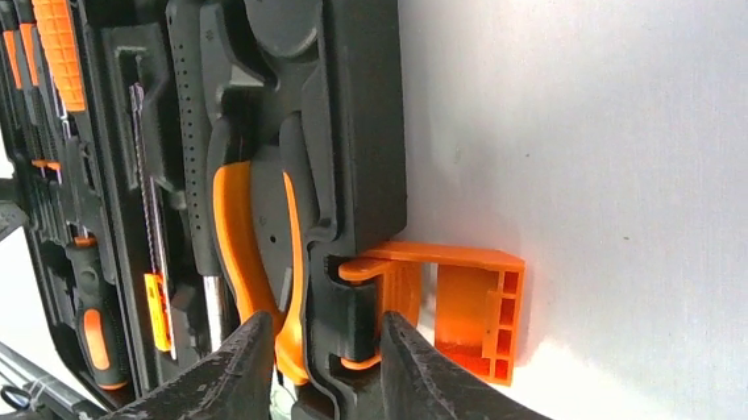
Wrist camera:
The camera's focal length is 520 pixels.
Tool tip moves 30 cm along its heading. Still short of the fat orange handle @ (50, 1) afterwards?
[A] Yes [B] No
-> [B] No
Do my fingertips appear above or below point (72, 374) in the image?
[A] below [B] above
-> [B] above
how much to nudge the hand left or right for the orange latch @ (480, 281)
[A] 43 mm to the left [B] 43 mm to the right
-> [B] 43 mm to the right
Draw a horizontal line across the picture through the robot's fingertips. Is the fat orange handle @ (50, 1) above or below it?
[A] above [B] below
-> [A] above
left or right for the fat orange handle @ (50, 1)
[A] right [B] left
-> [B] left
